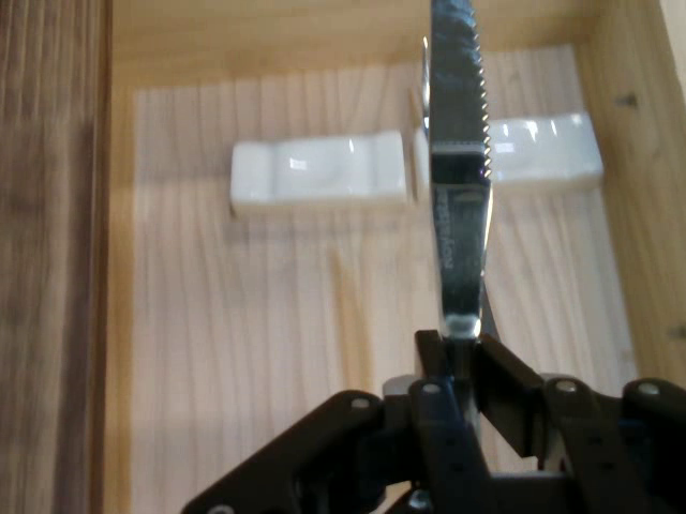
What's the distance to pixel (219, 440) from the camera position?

Estimated at 361 millimeters.

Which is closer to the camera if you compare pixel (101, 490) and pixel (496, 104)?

That's pixel (101, 490).

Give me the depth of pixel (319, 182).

It's 382 millimeters away.

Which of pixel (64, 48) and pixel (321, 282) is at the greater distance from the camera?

Pixel (321, 282) is further away.

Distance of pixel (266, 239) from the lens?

Close to 393 millimeters.

